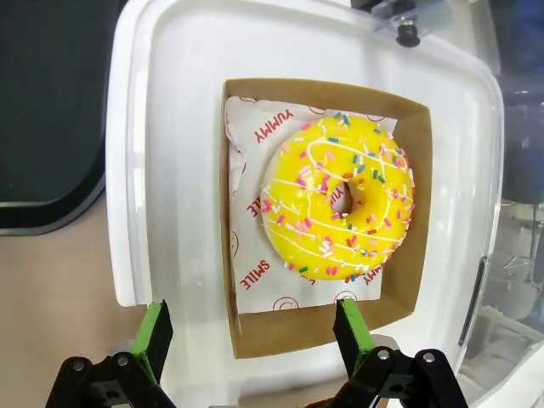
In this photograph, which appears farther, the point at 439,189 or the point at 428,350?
the point at 439,189

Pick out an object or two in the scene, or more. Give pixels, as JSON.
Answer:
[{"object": "yellow donut", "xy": [336, 208]}, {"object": "small brown cardboard tray", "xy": [327, 341]}]

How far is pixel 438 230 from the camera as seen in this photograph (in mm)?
232

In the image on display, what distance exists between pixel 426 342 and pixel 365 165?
207 mm

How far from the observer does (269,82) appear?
13.8 cm

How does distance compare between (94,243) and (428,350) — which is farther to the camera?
(94,243)

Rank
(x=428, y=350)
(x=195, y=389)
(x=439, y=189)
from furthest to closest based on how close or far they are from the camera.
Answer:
(x=439, y=189), (x=195, y=389), (x=428, y=350)

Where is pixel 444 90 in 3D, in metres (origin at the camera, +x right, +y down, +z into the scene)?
(0.142, -0.099, 0.213)

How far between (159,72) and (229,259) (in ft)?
0.341

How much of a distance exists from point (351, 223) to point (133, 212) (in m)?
0.112

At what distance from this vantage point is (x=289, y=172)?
14.7 centimetres

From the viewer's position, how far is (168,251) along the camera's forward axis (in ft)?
0.528

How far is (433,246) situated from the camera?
0.760 ft

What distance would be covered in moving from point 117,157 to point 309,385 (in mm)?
206

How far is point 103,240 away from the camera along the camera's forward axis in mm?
156

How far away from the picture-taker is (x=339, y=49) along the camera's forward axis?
0.175 metres

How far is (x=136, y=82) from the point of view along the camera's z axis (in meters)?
0.127

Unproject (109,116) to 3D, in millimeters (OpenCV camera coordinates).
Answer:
(-75, -43, 123)
